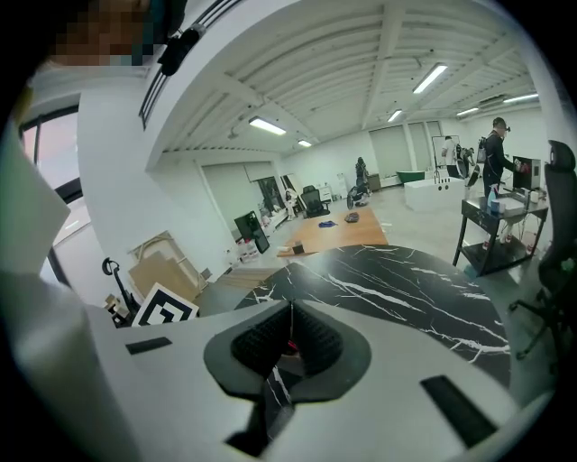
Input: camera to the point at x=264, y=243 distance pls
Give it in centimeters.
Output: about 364.8cm
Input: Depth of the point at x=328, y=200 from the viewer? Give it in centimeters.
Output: about 592.1cm
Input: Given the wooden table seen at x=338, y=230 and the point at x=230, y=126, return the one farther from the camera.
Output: the point at x=230, y=126
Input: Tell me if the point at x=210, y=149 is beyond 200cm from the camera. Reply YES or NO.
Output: YES
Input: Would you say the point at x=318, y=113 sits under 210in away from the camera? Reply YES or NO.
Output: YES
